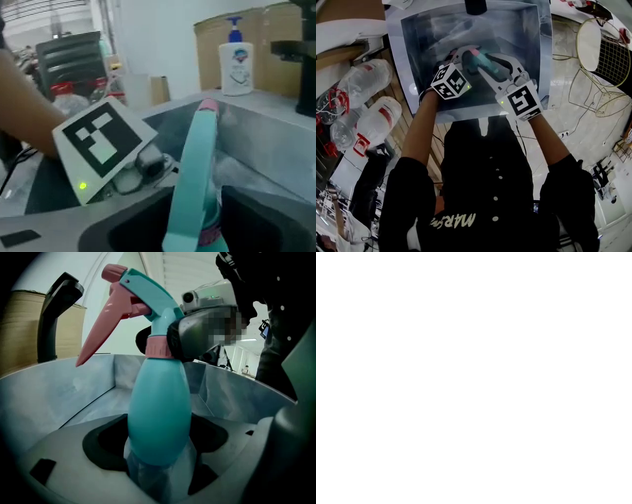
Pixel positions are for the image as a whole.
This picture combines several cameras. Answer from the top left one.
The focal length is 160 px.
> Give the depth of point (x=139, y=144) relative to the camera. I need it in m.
Looks like 0.160 metres.
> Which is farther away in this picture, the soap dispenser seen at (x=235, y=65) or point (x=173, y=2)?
Point (x=173, y=2) is further.
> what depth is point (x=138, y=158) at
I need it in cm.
The camera is 15.4 centimetres from point (x=138, y=158).
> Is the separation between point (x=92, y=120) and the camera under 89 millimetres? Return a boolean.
false
